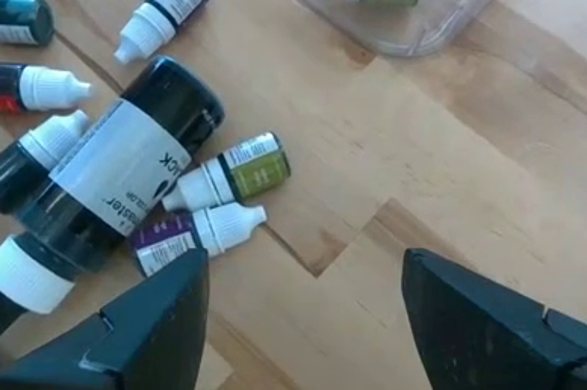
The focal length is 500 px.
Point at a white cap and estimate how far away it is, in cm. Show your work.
Pixel: (149, 29)
Endpoints: (118, 60), (162, 15)
Span in pixels = sqrt((162 - 118)^2 + (60 - 15)^2) = 63 px
True span ≈ 2.6 cm
Depth = focal length * true span / span in pixels = 500 * 2.6 / 63 = 20.6 cm
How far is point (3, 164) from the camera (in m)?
0.18
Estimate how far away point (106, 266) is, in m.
0.19
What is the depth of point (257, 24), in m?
0.21
